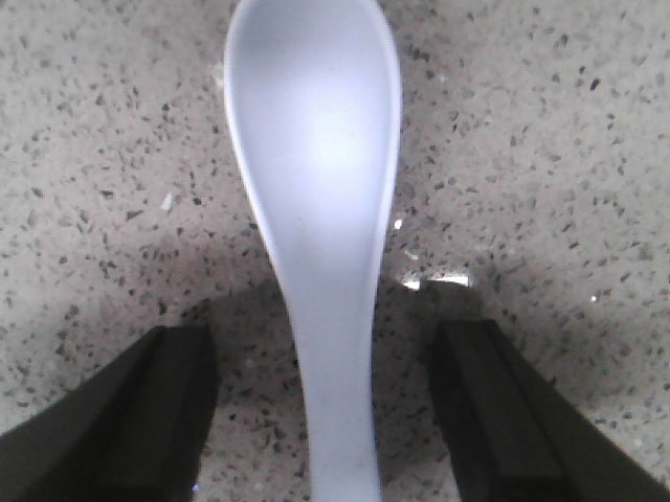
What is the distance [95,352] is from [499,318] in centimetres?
10.2

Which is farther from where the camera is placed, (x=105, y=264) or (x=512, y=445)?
(x=105, y=264)

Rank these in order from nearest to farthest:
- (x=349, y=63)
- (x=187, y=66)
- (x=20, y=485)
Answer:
(x=20, y=485) → (x=349, y=63) → (x=187, y=66)

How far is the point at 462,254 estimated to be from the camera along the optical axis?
12.8 cm

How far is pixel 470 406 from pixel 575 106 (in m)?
0.079

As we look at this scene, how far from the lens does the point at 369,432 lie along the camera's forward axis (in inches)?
4.60

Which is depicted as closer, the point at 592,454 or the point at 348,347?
the point at 592,454

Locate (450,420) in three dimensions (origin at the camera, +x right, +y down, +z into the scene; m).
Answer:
(0.024, 0.036, 0.097)

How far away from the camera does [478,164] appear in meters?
0.126

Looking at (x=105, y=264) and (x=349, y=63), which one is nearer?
(x=349, y=63)

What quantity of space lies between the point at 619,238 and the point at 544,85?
4.2 centimetres

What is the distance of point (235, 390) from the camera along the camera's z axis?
0.131 m

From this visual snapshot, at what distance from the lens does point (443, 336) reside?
0.349 ft

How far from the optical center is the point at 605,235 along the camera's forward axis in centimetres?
12.7

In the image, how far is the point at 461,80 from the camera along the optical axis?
124 mm

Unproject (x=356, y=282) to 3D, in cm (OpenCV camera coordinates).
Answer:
(0.8, 1.2, 11.1)

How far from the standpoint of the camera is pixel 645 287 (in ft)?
0.421

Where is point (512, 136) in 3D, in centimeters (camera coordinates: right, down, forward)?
(4.6, -2.2, 12.6)

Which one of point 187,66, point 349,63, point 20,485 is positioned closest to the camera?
point 20,485

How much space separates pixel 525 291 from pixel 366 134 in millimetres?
58

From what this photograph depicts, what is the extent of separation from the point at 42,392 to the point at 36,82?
0.255ft

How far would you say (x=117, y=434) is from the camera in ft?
0.263

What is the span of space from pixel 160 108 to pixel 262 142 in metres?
0.033
